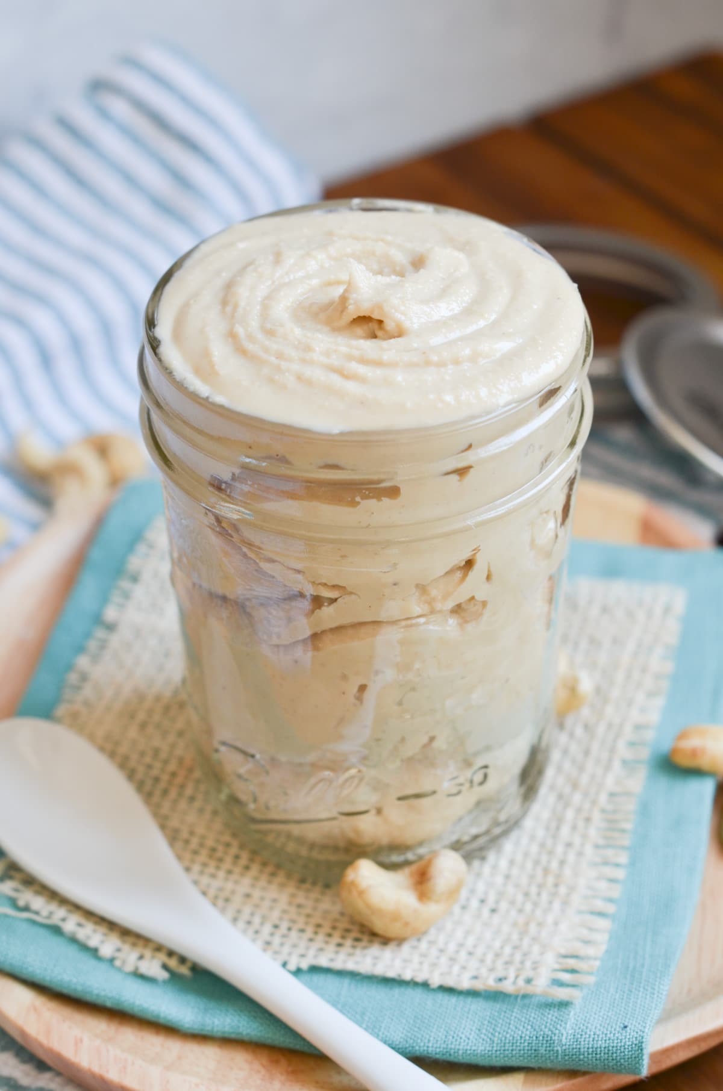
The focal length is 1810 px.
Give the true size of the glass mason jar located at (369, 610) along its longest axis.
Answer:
12.4 cm
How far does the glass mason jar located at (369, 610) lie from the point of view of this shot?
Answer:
32.8 cm
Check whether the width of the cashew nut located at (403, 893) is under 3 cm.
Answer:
yes
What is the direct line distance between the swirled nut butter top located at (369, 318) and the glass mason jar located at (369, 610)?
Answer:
5.3 cm
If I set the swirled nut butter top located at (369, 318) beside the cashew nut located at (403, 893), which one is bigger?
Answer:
the swirled nut butter top
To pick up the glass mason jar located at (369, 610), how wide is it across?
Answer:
7.1 cm
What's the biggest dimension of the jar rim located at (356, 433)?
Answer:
7.7 cm
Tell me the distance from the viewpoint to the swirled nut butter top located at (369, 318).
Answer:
32.8 cm
